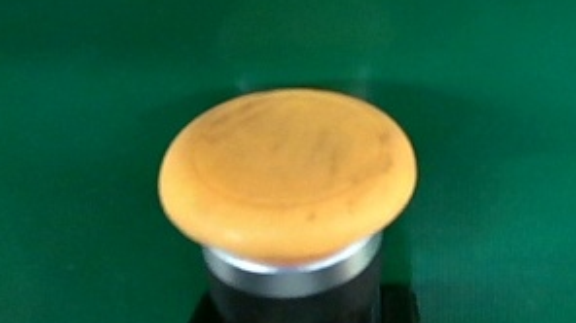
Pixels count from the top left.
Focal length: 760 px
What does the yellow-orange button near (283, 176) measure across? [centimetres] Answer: 4.0 cm
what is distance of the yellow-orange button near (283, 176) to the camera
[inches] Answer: 4.6 in
